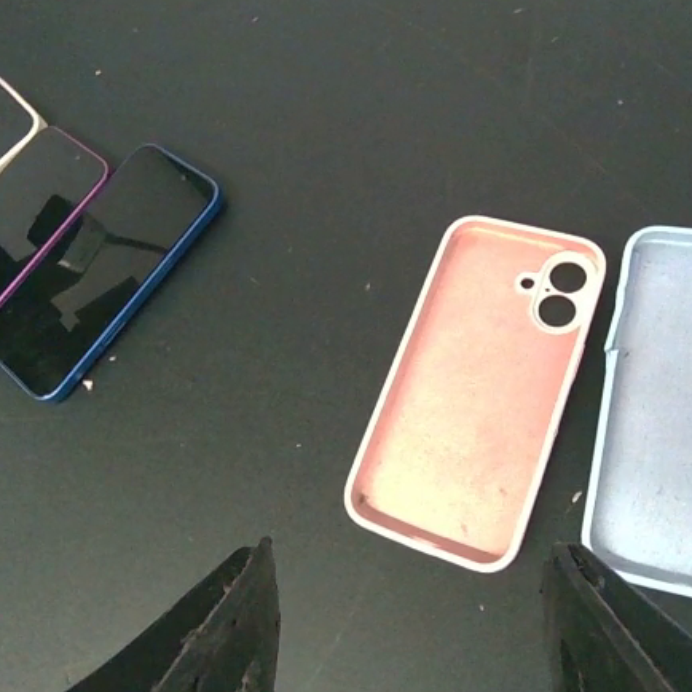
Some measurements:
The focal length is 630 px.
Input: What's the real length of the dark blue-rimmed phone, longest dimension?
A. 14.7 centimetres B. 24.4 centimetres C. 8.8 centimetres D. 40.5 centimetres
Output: A
